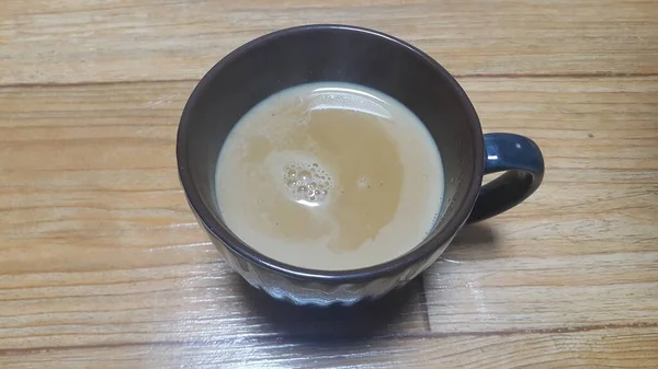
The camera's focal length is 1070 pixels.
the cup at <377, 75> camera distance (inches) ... 16
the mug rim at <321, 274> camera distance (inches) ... 13
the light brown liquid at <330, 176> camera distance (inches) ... 15
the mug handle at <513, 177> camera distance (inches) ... 15
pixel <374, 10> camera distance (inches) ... 19
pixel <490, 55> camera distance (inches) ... 18
